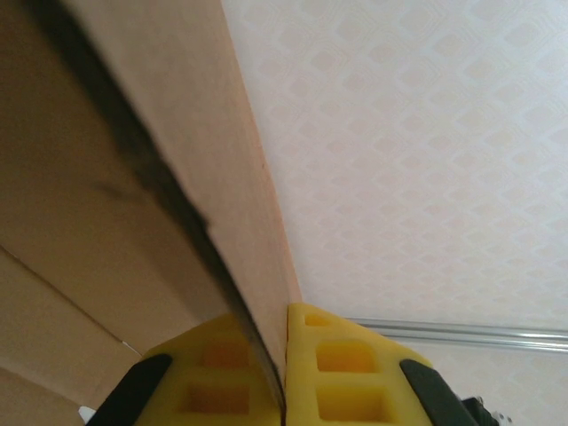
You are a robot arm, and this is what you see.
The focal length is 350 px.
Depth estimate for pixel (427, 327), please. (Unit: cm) 78.6 cm
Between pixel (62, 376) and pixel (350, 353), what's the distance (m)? 0.222 m
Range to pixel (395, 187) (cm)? 54.0 cm
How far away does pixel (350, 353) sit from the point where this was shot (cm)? 7.1 cm
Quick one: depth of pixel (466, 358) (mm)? 742 mm
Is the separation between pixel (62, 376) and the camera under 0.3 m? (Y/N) Y
